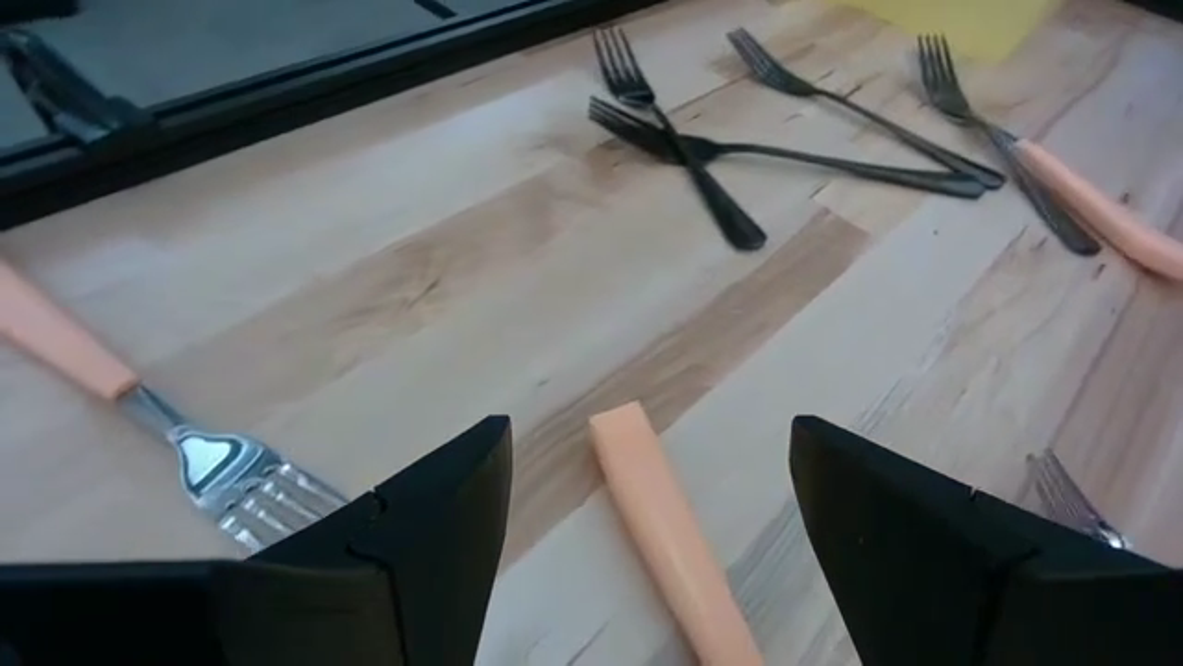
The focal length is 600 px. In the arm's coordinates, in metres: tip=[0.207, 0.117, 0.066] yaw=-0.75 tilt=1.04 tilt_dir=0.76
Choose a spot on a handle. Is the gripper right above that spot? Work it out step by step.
Handle: at (39, 326)
Going straight down, the gripper lands at: (602, 579)
Gap right in the image ≈ -0.186 m
Gap up in the image ≈ 0.070 m
Image right, in the arm's axes = (cos(yaw), sin(yaw)) = (cos(-0.75), sin(-0.75)) = (0.732, -0.682)
Image up, in the arm's axes = (-sin(yaw), cos(yaw)) = (0.682, 0.732)
Move = gap right * image right + gap up * image up = -0.186 * (0.732, -0.682) + 0.070 * (0.682, 0.732) = (-0.088, 0.178) m
Goal = tip + move = (0.207, 0.117) + (-0.088, 0.178) = (0.119, 0.295) m
Length of the move = sqrt((-0.088)^2 + 0.178^2) = 0.199 m
Lined up (within 0.02 m)? 0.199 >= 0.02, so no
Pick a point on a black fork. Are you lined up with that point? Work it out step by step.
Black fork: at (625, 82)
Going straight down, the gripper lands at: (602, 579)
Gap right in the image ≈ 0.012 m
Gap up in the image ≈ 0.268 m
Image right, in the arm's axes = (cos(yaw), sin(yaw)) = (cos(-0.75), sin(-0.75)) = (0.732, -0.682)
Image up, in the arm's axes = (-sin(yaw), cos(yaw)) = (0.682, 0.732)
Move = gap right * image right + gap up * image up = 0.012 * (0.732, -0.682) + 0.268 * (0.682, 0.732) = (0.192, 0.188) m
Goal = tip + move = (0.207, 0.117) + (0.192, 0.188) = (0.399, 0.305) m
Length of the move = sqrt(0.192^2 + 0.188^2) = 0.269 m
Lined up (within 0.02 m)? 0.269 >= 0.02, so no
